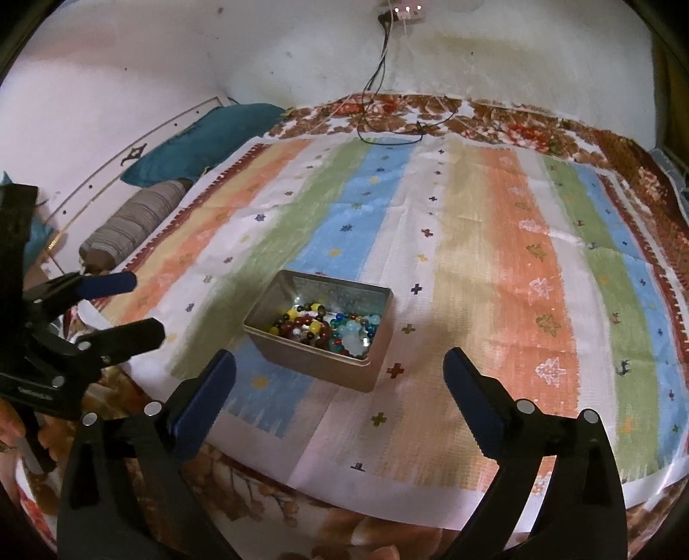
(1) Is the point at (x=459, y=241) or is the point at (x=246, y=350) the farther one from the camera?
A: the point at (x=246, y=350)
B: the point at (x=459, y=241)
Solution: B
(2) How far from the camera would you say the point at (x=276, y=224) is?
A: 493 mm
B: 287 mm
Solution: A
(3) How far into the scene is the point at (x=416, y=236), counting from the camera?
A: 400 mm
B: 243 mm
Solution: A
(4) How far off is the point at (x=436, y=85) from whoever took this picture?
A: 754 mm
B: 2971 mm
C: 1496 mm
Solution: A
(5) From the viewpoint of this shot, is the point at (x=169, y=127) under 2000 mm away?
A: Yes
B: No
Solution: A
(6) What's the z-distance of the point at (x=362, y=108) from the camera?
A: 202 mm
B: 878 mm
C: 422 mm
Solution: B
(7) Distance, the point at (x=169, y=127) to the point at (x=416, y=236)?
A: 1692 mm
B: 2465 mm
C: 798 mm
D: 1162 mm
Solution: D
